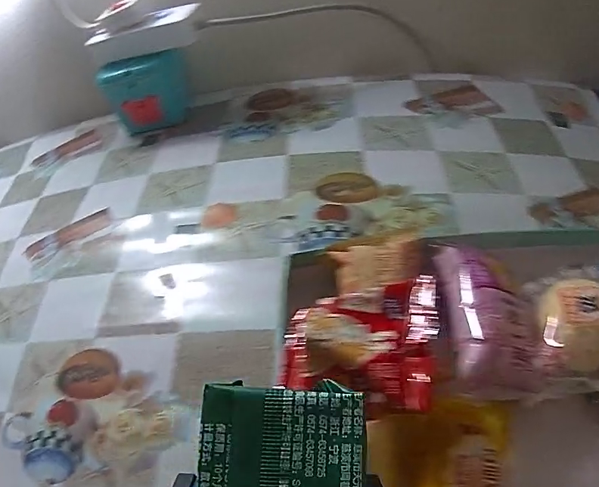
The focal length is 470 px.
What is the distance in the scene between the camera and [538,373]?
0.213m

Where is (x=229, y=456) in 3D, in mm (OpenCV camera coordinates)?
(-15, 47, 94)

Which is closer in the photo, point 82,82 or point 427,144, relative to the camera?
point 427,144

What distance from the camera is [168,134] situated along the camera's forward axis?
0.481 meters

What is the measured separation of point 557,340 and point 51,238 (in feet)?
1.347

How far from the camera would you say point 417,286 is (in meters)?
0.221

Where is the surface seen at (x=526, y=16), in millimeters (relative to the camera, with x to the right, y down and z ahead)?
(255, -278, 447)

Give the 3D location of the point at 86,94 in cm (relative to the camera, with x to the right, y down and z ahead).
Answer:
(-25.6, -20.1, 52.3)

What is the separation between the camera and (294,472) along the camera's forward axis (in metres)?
0.093

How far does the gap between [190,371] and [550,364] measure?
0.692ft

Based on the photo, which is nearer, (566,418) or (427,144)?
(566,418)

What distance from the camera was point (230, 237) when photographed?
0.356 metres

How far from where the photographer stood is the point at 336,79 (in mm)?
509

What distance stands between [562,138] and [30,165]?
58.9 cm

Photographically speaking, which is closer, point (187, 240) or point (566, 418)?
point (566, 418)

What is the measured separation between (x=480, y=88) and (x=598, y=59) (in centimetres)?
18.7

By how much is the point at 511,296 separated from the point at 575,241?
9.5 cm

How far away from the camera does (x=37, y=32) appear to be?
0.452 m

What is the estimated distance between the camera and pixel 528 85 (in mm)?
465

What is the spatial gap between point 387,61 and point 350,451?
492 millimetres

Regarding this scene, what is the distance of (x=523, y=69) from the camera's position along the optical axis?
0.492 meters

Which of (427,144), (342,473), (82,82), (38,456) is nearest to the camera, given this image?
(342,473)

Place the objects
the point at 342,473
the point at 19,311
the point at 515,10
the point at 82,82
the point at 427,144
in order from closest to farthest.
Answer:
the point at 342,473 → the point at 19,311 → the point at 427,144 → the point at 515,10 → the point at 82,82
